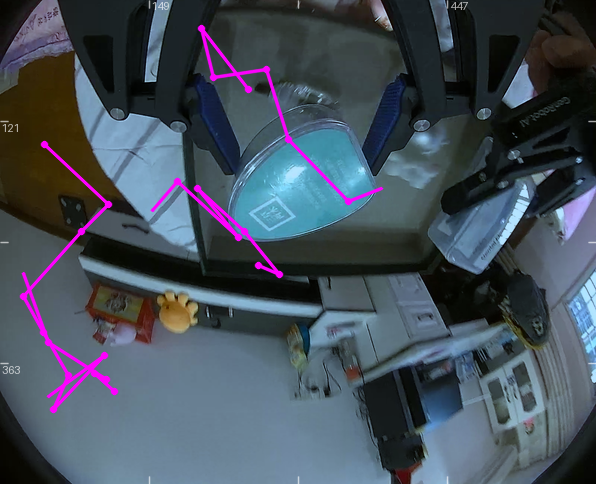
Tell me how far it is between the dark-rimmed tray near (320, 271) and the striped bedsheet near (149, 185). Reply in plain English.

Around 0.211 m, point to point.

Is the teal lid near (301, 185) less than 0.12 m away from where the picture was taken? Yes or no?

Yes.

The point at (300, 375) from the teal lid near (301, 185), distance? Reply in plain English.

Roughly 1.243 m.

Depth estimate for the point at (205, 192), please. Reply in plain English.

It's roughly 0.196 m from the lens.

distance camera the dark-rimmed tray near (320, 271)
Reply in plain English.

The camera is 0.249 m from the dark-rimmed tray near (320, 271).

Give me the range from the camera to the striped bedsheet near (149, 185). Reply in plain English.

Roughly 0.203 m.

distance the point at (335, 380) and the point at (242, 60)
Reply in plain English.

Best guess: 1.399 m.

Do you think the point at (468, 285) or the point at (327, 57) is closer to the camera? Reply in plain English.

The point at (327, 57) is nearer the lens.

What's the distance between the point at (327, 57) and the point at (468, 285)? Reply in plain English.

It comes to 1.827 m.

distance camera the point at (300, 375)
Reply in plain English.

1.046 m from the camera.

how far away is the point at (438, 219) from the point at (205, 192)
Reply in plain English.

Best guess: 0.207 m.

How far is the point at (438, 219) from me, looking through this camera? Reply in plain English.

Looks like 0.169 m.

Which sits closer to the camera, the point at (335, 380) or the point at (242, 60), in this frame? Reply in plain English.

It's the point at (242, 60).

